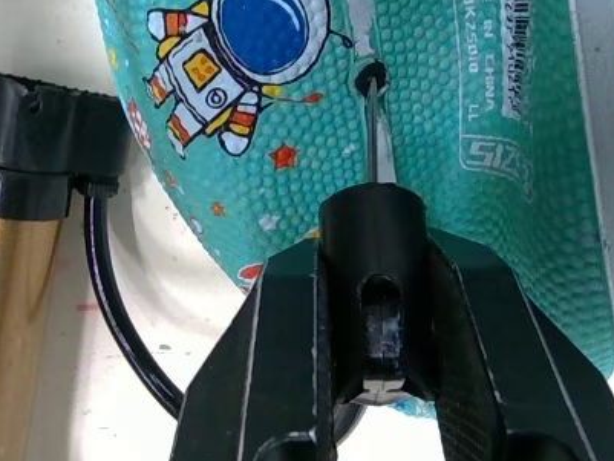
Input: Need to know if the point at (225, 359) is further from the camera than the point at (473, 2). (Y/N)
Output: N
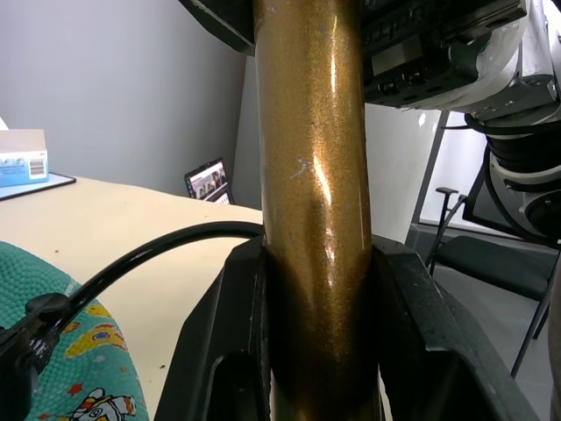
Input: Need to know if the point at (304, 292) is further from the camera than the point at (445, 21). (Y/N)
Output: N
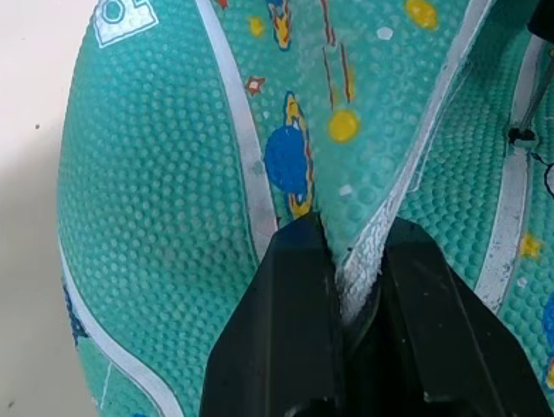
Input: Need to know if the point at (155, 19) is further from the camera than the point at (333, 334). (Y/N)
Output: Y
